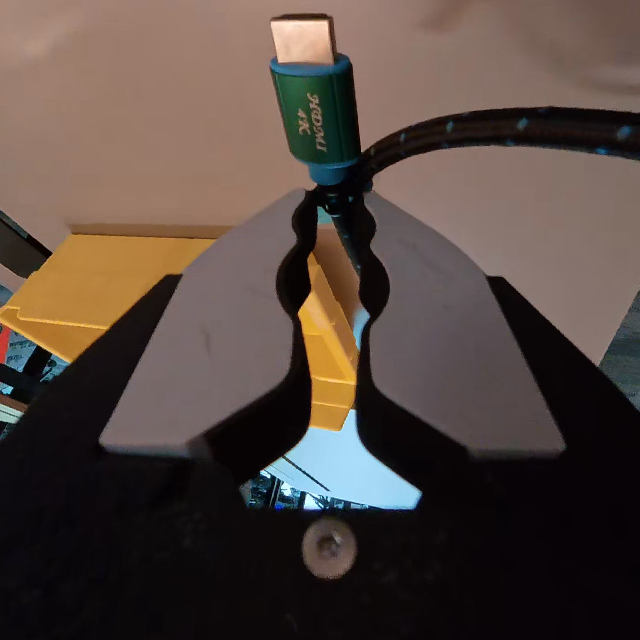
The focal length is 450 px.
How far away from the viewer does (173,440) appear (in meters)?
0.068

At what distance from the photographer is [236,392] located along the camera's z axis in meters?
0.074

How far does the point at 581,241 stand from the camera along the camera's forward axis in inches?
11.93

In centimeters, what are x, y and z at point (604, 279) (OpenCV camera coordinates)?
(21.4, -3.3, 33.6)

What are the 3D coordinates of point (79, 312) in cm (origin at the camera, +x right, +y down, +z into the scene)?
(-20.0, -1.0, 38.8)

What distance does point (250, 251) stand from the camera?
0.327 ft

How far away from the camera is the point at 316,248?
0.389 metres

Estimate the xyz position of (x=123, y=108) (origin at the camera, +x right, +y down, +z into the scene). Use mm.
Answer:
(-133, -144, 287)

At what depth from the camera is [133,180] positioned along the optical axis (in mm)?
358

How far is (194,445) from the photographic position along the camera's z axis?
0.068 m

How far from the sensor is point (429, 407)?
2.80 inches

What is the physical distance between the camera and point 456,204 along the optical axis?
29.9cm

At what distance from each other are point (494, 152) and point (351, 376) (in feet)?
0.994

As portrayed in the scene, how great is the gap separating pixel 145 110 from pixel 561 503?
12.34 inches

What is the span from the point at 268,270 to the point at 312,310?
0.948 feet
